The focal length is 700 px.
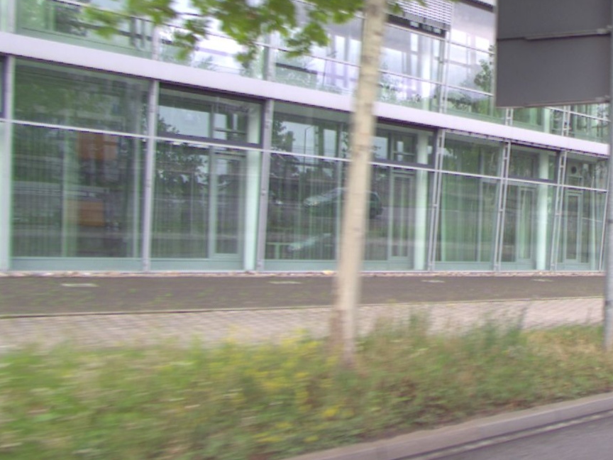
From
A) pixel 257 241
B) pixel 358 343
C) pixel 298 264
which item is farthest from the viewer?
pixel 298 264

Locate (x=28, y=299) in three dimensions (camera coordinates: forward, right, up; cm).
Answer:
(1038, -371, -92)

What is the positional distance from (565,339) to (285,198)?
1372 inches

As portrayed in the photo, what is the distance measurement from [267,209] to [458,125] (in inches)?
243

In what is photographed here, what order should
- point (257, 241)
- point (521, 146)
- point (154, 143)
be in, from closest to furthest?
1. point (154, 143)
2. point (257, 241)
3. point (521, 146)

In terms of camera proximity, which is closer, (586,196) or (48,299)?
(48,299)

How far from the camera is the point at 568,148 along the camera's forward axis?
2181cm

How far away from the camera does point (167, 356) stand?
5.87 m

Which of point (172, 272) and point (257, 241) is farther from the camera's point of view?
point (257, 241)

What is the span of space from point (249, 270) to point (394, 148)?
589cm

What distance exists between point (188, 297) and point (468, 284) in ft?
22.4

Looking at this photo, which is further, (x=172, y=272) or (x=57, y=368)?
(x=172, y=272)

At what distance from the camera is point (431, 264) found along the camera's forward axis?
19734 millimetres

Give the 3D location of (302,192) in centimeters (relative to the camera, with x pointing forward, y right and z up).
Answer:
(4396, -10, 220)

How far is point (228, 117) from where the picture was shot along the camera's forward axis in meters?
18.7

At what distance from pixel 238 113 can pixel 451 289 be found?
7245mm

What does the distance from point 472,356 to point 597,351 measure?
55.4 inches

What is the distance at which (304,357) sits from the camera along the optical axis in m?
6.23

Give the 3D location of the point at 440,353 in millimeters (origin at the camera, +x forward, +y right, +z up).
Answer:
(6215, 1206, -1073)

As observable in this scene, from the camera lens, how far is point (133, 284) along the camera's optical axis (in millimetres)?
13308

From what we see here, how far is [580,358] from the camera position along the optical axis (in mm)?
7239

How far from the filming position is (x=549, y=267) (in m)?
22.0

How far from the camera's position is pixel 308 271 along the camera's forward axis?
17708 mm
